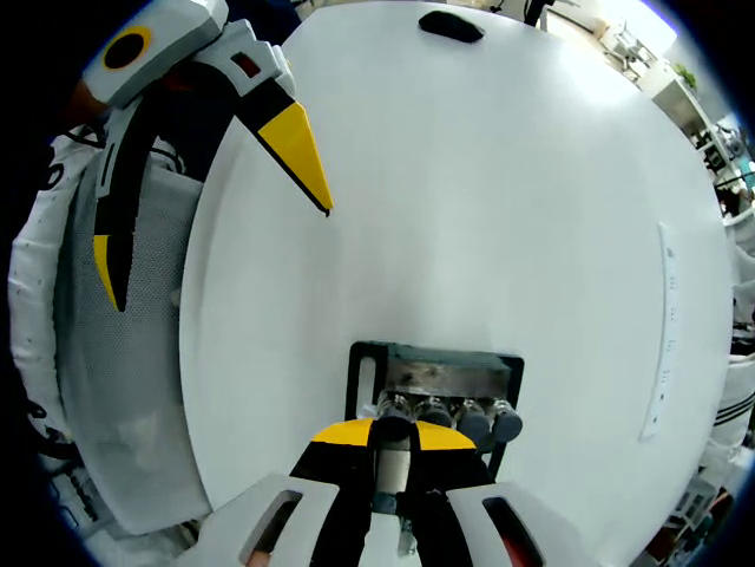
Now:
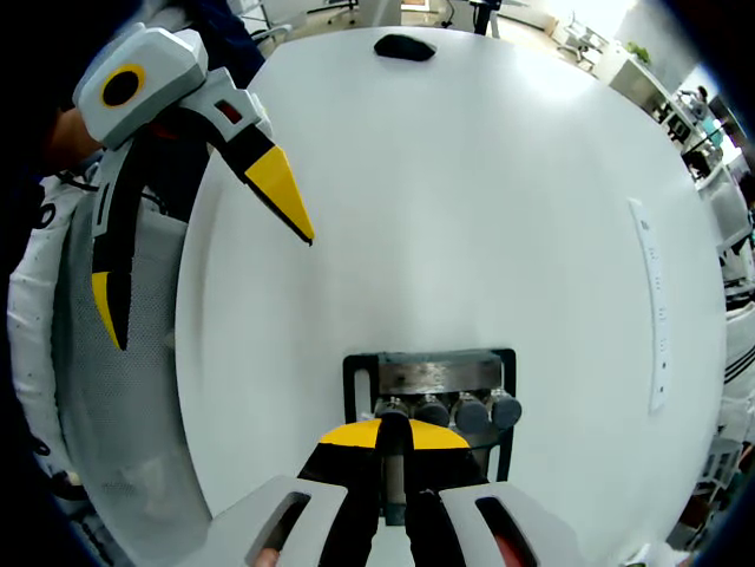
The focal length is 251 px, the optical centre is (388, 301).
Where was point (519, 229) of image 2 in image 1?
[548, 234]
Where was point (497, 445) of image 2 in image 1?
[489, 450]
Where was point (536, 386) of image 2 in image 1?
[539, 397]
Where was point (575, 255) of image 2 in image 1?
[598, 270]
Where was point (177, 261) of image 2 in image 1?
[187, 223]
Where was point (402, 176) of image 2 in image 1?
[434, 159]
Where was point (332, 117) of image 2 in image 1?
[365, 87]
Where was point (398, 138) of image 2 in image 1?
[433, 118]
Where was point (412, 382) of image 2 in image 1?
[418, 382]
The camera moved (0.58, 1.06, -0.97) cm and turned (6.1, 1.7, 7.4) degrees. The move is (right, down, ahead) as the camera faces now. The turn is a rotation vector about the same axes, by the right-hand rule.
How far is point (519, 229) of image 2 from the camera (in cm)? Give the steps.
In image 1: (548, 234)
Lens distortion: too large to triangulate
Estimated depth ≈ 20.4 cm
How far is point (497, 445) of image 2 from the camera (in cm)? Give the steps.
In image 1: (489, 450)
Lens distortion: too large to triangulate
Estimated depth ≈ 17.5 cm
